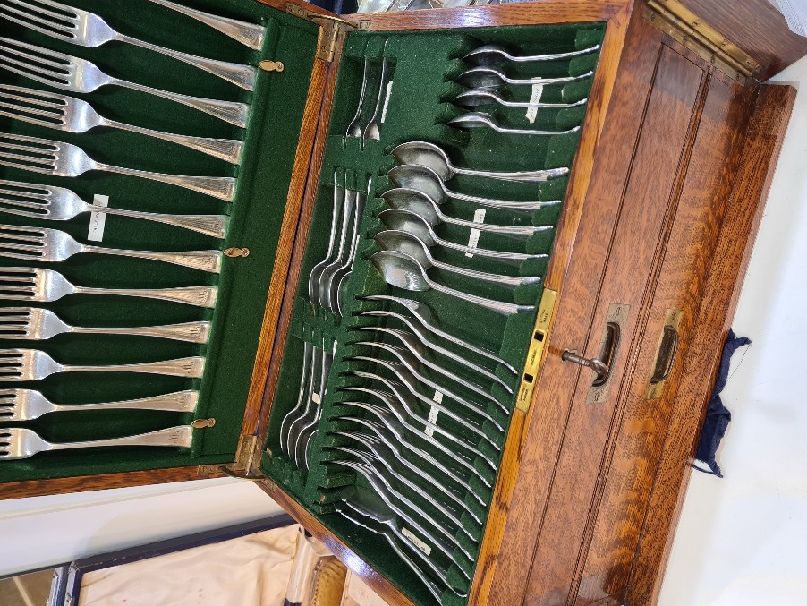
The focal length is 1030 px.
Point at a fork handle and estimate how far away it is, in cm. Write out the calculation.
Location: (142, 404)
Endpoints: (53, 409), (198, 398)
Apparent span = √((198 - 53)² + (409 - 398)²) = 145 px
Physical span ≈ 11.9 cm
Depth = focal length × physical span / apparent span = 1030 × 11.9 / 145 = 84.5 cm
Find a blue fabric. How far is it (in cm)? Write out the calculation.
Location: (718, 411)
Endpoints: (704, 472), (733, 330)
Apparent span = √((733 - 704)² + (472 - 330)²) = 145 px
Physical span ≈ 10.3 cm
Depth = focal length × physical span / apparent span = 1030 × 10.3 / 145 = 73.2 cm
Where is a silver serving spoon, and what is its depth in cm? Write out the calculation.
Location: (451, 171)
Endpoints: (392, 153), (567, 173)
Apparent span = √((567 - 392)² + (173 - 153)²) = 176 px
Physical span ≈ 13.2 cm
Depth = focal length × physical span / apparent span = 1030 × 13.2 / 176 = 77.2 cm
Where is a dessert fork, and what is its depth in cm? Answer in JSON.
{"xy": [97, 32], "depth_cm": 75.3}
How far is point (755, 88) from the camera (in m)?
0.72
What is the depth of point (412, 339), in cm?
80.2
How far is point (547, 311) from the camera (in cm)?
63.2
